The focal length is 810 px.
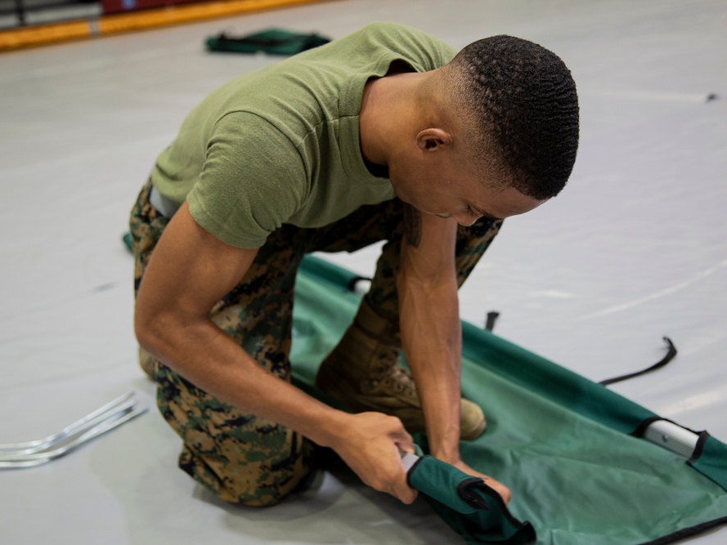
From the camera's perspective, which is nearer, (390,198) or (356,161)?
(356,161)

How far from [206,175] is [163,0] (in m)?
7.47

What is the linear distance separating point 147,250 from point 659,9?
5.09 m

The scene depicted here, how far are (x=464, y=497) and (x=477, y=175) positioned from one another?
1.46ft

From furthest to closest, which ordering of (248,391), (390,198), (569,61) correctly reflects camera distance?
(569,61) → (390,198) → (248,391)

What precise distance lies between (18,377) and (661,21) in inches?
179

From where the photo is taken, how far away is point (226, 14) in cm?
803

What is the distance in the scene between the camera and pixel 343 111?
3.70 feet

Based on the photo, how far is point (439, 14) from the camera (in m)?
6.32

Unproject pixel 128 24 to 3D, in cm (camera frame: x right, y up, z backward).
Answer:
(-218, 230, -748)

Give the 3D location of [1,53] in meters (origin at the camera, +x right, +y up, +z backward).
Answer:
(-3.05, 1.85, -6.79)

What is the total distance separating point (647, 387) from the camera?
1.58 meters

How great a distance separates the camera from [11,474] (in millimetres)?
1503

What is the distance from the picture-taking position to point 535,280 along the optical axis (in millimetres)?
2039

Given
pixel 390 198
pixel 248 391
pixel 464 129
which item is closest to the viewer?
pixel 464 129

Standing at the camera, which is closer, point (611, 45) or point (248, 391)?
point (248, 391)

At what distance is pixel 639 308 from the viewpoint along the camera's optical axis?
6.06 ft

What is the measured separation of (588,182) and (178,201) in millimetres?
1661

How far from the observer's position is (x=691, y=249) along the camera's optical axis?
6.82 feet

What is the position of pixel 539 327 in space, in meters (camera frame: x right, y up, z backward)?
(0.40, -0.12, -1.83)

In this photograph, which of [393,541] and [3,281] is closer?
[393,541]

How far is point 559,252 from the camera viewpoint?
2.17 m

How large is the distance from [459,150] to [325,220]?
33cm
